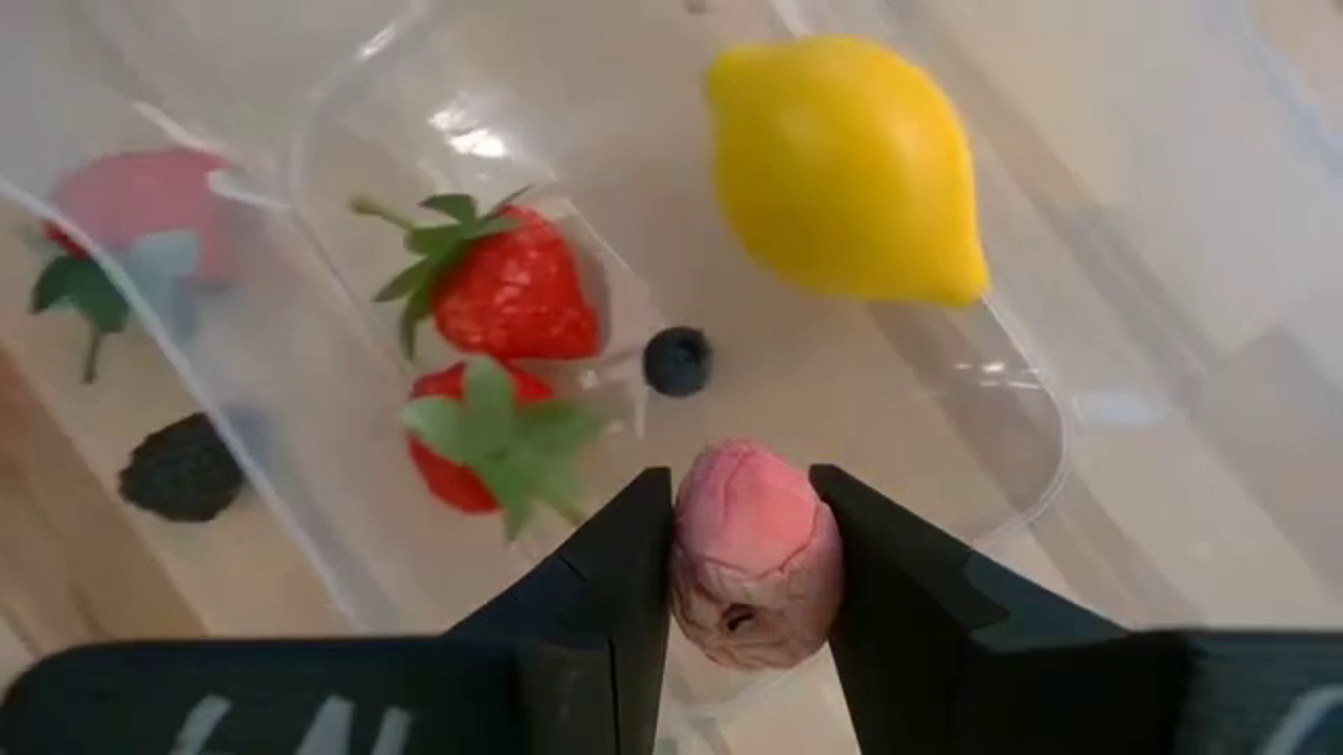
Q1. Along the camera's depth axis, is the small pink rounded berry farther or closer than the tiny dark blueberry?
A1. closer

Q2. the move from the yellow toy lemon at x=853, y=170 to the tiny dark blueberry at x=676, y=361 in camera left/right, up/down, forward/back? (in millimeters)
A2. 30 mm left / 31 mm down / 32 mm forward

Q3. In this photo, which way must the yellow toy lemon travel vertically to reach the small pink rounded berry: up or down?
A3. down

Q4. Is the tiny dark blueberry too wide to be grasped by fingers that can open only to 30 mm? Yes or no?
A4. no

